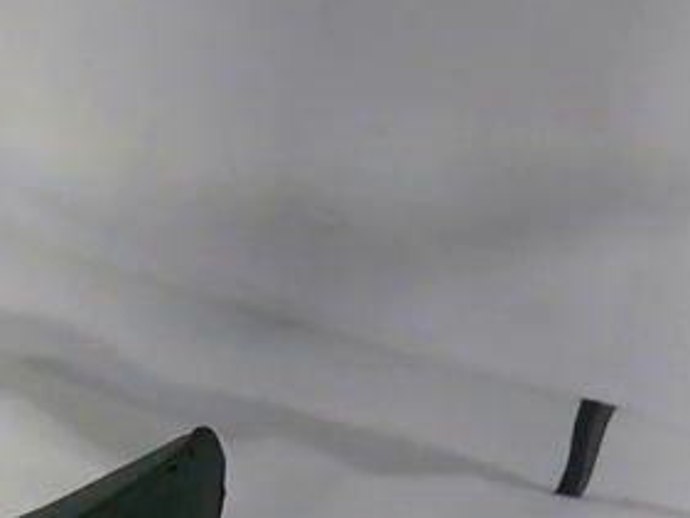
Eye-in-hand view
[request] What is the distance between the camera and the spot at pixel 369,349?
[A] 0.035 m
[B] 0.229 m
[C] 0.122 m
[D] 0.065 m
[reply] B
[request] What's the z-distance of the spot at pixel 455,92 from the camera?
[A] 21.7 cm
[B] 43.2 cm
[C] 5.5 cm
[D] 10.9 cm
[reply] A
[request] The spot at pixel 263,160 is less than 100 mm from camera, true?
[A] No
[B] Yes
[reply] A
